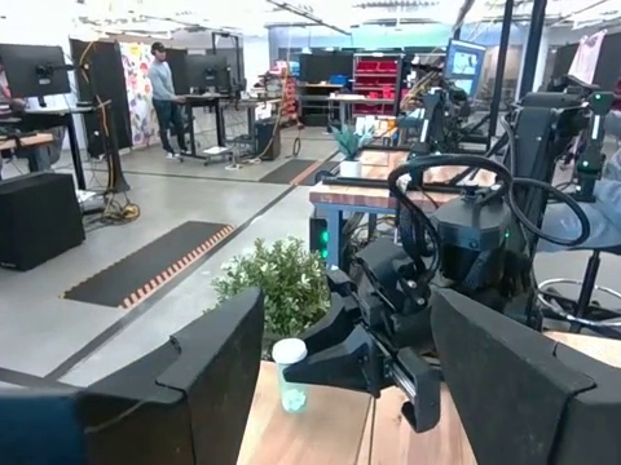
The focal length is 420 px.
sensor-to-point at (369, 180) distance = 1.76 m
viewer distance to the point at (154, 289) = 2.66 m
measured depth of the point at (8, 160) = 3.43 m
the point at (422, 382) distance from viewpoint = 0.31 m
less depth (the point at (111, 362) vs the point at (298, 26)) = the point at (111, 362)
depth of the point at (9, 136) = 3.28 m
